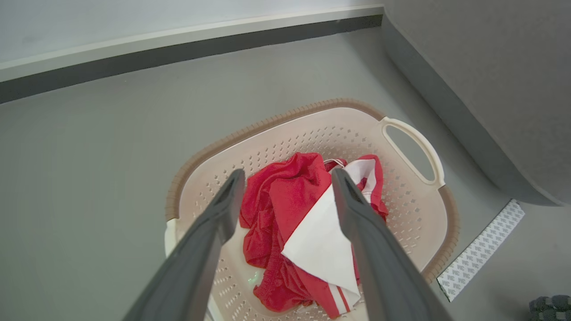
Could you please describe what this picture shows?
A gripper's two dark fingers are held over a pale plastic basket with red and white fabric inside, standing on a grey floor.
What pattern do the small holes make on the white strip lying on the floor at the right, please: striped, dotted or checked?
Dotted
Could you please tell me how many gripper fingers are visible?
Two gripper fingers
I wonder if the basket at (415, 214) is further away from the camera than the surface at (79, 68).
Nope.
Who's closer to the camera, the surface at (283, 273) or the surface at (459, 195)?
The surface at (283, 273).
In this image, is the surface at (270, 177) over 10 cm away from the camera?
Yep.
